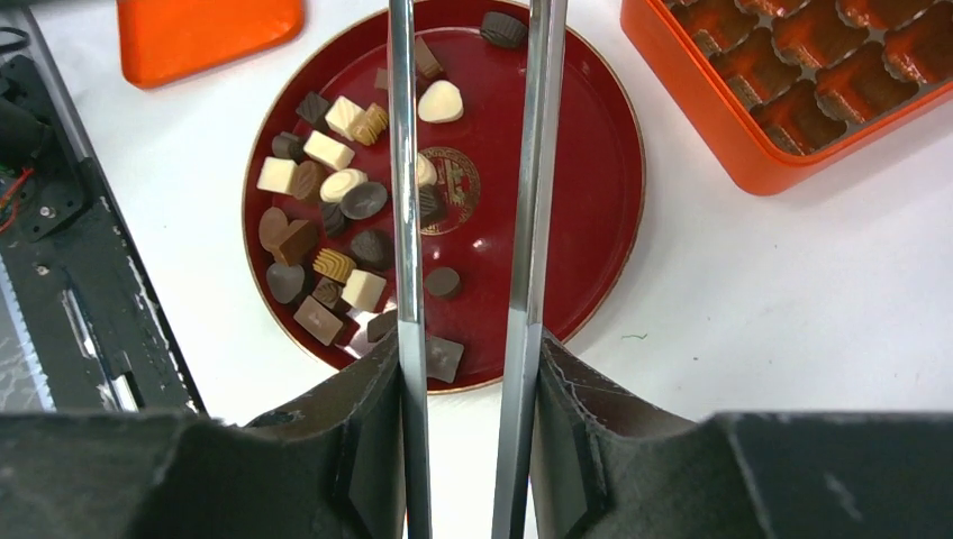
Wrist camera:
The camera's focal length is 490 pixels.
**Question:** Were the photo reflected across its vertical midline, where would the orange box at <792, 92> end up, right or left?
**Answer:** left

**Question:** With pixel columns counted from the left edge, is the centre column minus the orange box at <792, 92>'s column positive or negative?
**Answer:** negative

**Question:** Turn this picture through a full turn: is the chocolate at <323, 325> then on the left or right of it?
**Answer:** left

